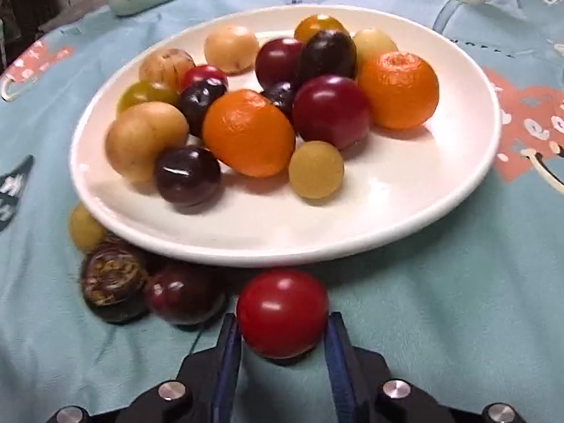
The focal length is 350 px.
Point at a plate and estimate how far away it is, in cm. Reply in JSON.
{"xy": [399, 185], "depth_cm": 16.4}
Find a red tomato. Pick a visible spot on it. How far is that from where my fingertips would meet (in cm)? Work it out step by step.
Where the fingertips would meet: at (288, 332), depth ≈ 12.9 cm
Red tomato: at (282, 309), depth ≈ 11.1 cm
Ahead = object depth - fingertip depth = 11.1 - 12.9 = -1.8 cm
Right of the fingertips ≈ -0.2 cm
Down from the fingertips ≈ -1.3 cm
Total distance = √(ahead² + right² + down²) = √((-1.8)² + (-0.2)² + (-1.3)²) = 2.2 cm
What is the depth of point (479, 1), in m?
0.348
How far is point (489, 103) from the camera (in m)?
0.158
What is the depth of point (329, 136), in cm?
16.2
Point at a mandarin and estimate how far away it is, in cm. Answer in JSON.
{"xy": [399, 84], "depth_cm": 16.3}
